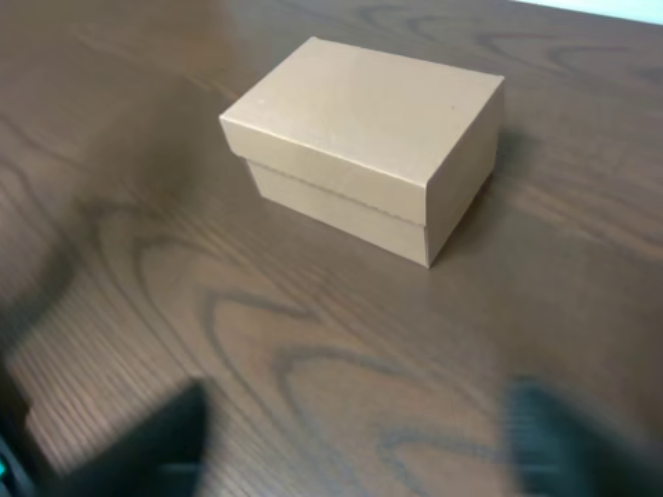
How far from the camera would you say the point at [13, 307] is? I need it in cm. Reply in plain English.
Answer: Roughly 43.6 cm.
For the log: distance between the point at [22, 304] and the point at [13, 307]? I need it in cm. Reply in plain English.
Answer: approx 0.9 cm
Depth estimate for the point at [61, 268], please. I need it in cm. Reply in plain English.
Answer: About 45.5 cm from the camera.
